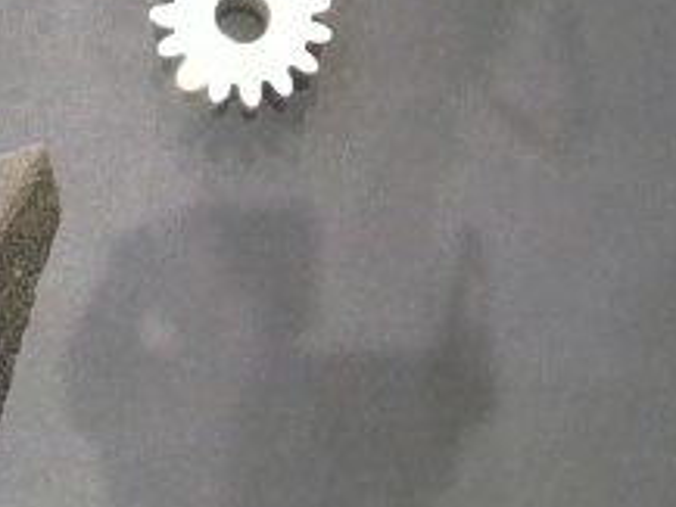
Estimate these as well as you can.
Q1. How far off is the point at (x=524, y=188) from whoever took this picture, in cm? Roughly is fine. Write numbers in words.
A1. thirty-two centimetres

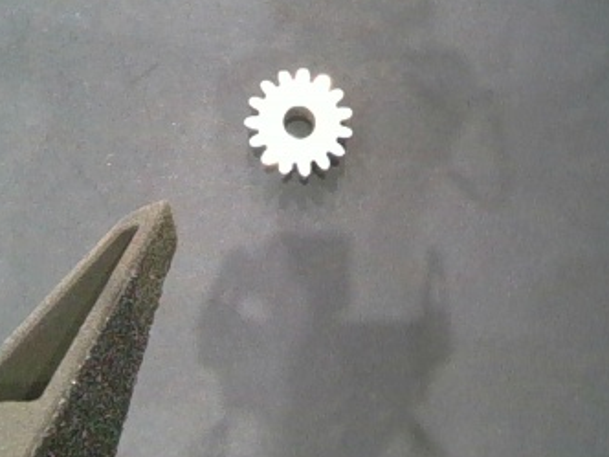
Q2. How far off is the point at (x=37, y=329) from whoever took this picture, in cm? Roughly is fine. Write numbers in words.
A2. nine centimetres

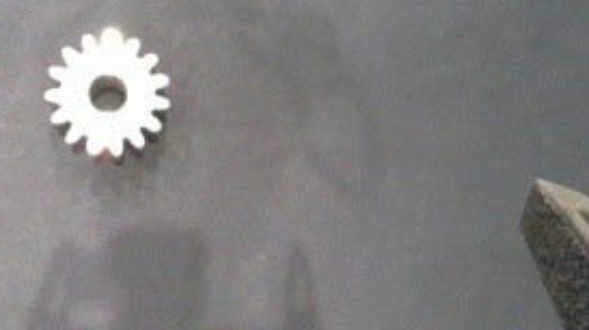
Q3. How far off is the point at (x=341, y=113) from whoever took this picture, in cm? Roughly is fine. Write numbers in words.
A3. thirty-three centimetres

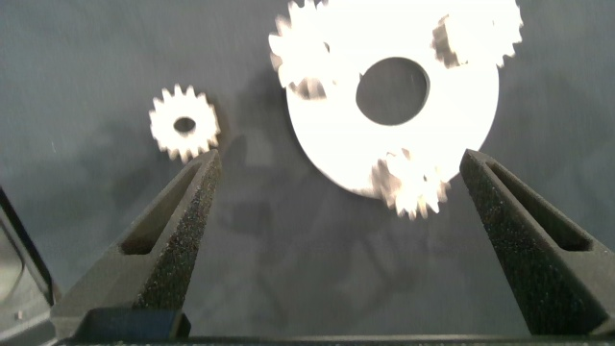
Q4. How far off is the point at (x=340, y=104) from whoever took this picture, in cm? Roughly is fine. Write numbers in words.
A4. twenty centimetres

